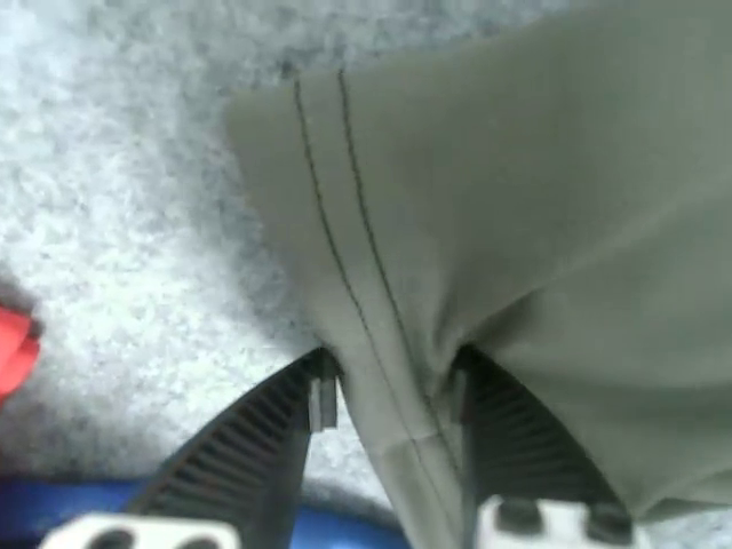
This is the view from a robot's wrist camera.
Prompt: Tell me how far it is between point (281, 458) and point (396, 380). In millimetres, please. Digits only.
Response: 30

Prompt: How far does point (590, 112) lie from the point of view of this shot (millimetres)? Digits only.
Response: 90

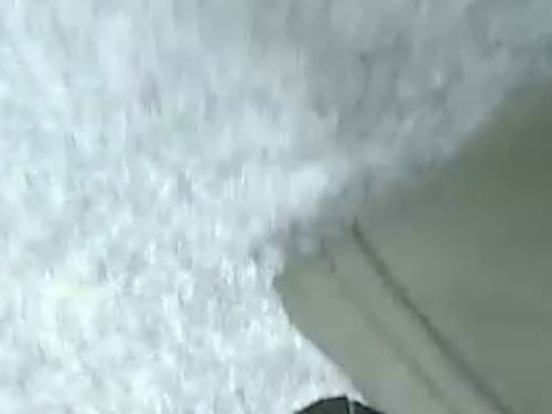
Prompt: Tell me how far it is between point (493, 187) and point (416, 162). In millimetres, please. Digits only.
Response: 15

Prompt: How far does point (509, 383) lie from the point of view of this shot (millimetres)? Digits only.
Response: 173

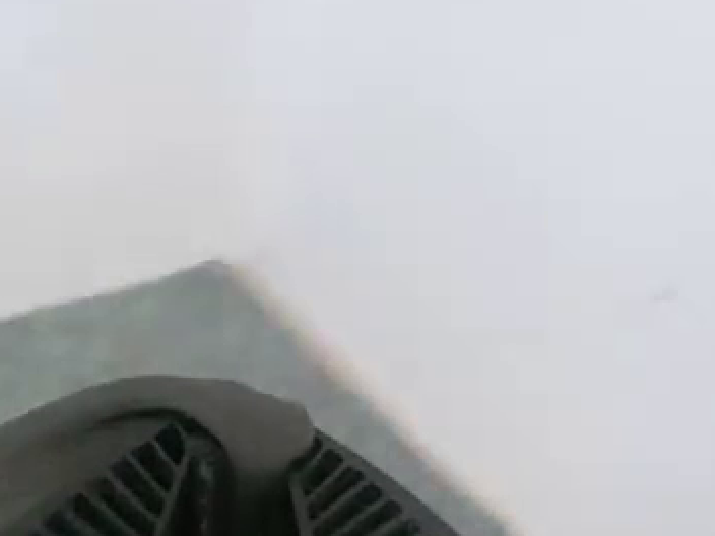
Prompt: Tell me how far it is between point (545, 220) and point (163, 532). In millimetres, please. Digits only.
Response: 453

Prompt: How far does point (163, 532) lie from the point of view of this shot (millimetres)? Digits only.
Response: 102

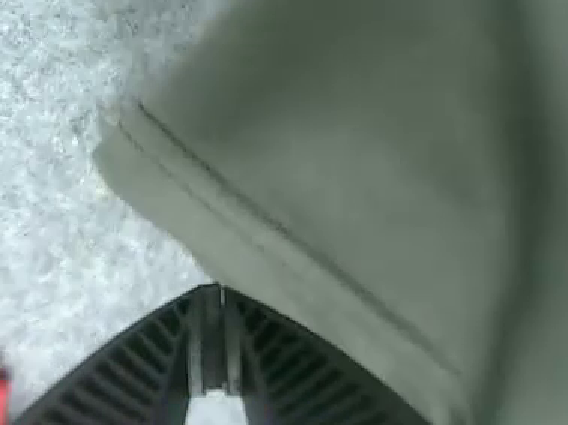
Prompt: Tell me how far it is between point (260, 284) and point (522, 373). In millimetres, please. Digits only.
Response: 71

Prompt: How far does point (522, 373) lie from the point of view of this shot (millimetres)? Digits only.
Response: 179

